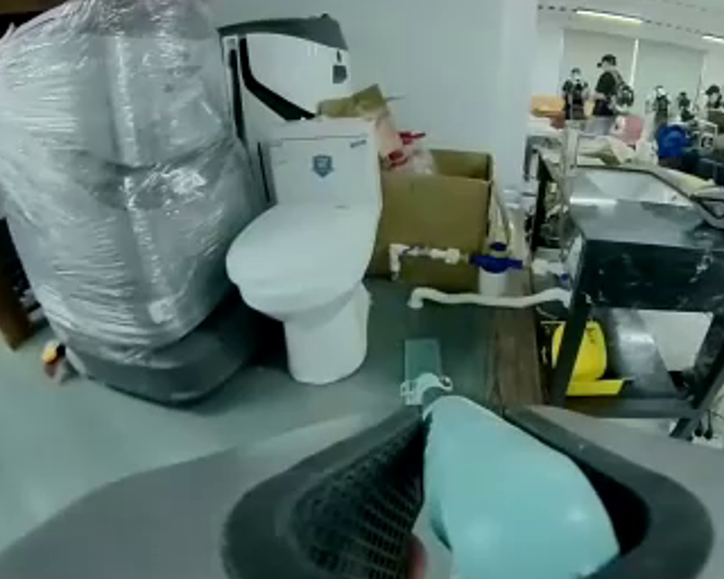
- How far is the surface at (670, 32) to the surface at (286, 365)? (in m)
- 8.261 m
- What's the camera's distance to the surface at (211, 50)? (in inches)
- 40.5 in
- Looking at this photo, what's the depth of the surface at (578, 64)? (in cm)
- 483.4 cm
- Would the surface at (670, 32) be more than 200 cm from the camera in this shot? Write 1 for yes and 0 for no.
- 1
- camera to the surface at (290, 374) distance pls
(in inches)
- 54.3 in
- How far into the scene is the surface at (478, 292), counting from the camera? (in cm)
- 165.8 cm
